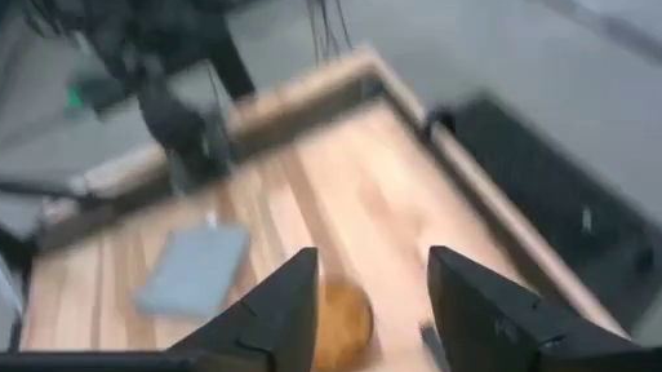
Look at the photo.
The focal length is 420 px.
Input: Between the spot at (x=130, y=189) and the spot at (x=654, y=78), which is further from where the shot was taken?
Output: The spot at (x=654, y=78).
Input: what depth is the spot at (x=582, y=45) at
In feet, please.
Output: 6.8 feet.
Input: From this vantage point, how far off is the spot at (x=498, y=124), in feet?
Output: 3.5 feet.
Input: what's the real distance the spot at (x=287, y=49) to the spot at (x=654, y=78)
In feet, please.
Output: 6.7 feet.
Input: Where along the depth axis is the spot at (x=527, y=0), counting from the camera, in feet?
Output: 8.1 feet.
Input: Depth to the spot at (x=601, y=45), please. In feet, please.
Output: 6.7 feet.
